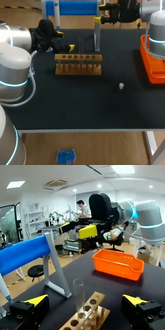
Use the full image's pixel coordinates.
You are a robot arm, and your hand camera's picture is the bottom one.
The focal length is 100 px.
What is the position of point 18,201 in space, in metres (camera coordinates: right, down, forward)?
(-3.300, -2.527, 4.007)

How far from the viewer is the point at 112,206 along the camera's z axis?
320mm

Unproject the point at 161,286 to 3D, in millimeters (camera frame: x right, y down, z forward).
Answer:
(429, 195, 386)

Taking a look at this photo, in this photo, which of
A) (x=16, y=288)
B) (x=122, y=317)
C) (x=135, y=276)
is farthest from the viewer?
(x=16, y=288)

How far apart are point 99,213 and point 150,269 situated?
1.757ft

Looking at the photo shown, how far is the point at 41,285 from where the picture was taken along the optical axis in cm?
47.1

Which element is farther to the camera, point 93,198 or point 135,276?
point 135,276

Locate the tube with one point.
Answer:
(79, 298)

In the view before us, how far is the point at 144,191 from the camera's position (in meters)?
3.736

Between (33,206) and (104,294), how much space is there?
5002 millimetres

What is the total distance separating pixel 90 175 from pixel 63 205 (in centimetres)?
301.8

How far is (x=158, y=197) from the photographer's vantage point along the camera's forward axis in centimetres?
341.7

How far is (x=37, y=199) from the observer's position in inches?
169.46

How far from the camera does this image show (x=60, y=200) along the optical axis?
538.3 cm

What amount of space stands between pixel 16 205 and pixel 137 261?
6048 millimetres

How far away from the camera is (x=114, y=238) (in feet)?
7.474

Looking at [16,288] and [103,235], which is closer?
[16,288]

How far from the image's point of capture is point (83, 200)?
19.039 ft
